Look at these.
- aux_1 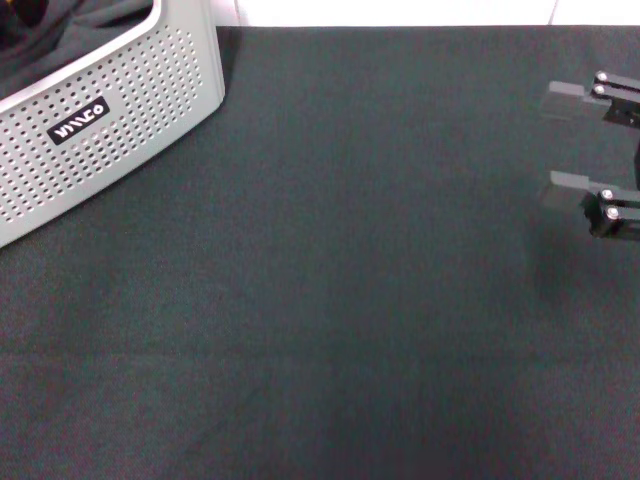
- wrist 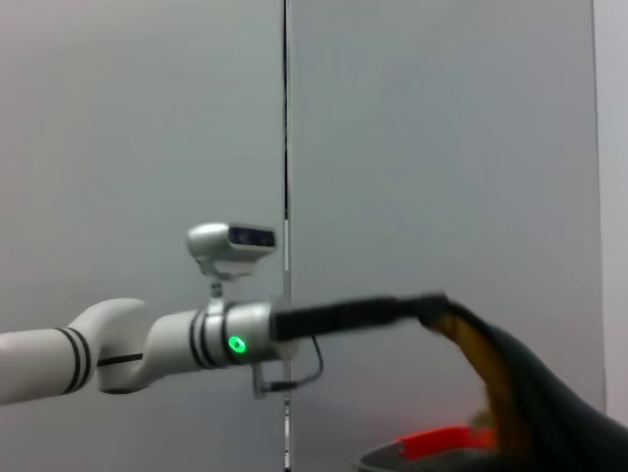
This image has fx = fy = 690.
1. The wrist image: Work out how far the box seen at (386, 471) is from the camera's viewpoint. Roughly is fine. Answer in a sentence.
From where the picture was taken, the box seen at (386, 471) is about 574 millimeters away.
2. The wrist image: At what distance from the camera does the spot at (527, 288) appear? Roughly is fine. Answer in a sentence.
Seen from the camera, the spot at (527, 288) lies at a depth of 845 millimeters.
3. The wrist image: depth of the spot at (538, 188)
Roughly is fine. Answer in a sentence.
The spot at (538, 188) lies at roughly 857 millimeters from the camera.
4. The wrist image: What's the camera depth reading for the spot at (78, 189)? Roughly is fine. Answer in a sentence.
The depth at the spot at (78, 189) is 777 millimeters.
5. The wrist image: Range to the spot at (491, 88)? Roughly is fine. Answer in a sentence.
The camera sees the spot at (491, 88) at a depth of 854 millimeters.
